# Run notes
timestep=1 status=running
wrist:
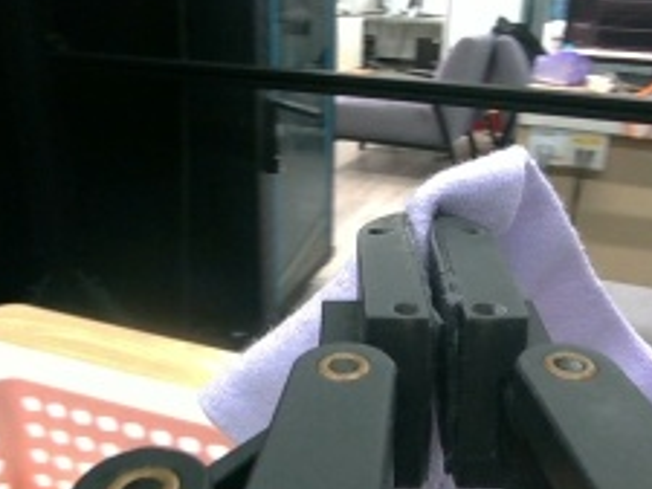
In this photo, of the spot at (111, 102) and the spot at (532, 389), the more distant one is the spot at (111, 102).
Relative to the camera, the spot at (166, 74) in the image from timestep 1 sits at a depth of 125 cm.
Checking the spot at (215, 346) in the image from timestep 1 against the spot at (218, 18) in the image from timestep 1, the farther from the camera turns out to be the spot at (215, 346) in the image from timestep 1.
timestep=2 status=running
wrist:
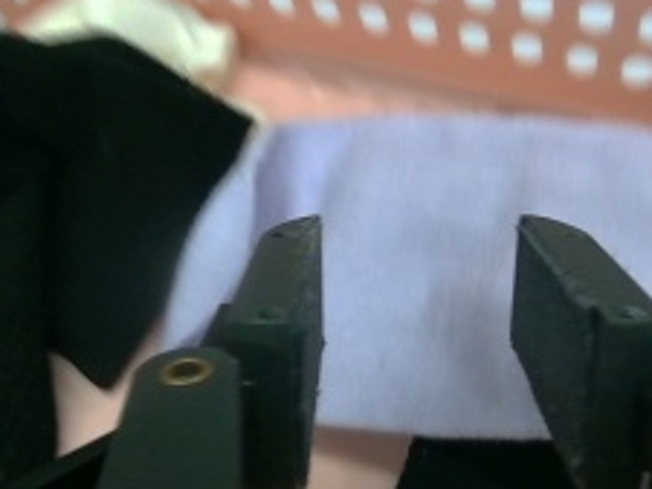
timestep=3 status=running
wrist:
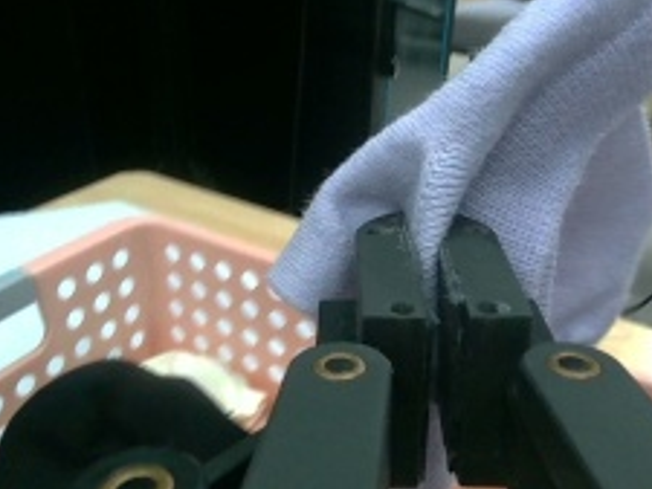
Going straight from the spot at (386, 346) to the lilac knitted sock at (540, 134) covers 5 cm.
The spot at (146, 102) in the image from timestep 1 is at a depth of 135 cm.
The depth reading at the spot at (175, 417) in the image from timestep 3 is 25 cm.
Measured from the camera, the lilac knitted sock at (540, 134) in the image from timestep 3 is 10 cm away.
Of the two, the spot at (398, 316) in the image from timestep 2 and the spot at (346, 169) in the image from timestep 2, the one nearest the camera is the spot at (398, 316) in the image from timestep 2.
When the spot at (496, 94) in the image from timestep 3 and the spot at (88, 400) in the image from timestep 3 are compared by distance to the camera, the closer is the spot at (496, 94) in the image from timestep 3.
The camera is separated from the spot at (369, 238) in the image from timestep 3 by 10 cm.
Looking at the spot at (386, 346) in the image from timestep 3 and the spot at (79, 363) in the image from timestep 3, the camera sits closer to the spot at (386, 346) in the image from timestep 3.
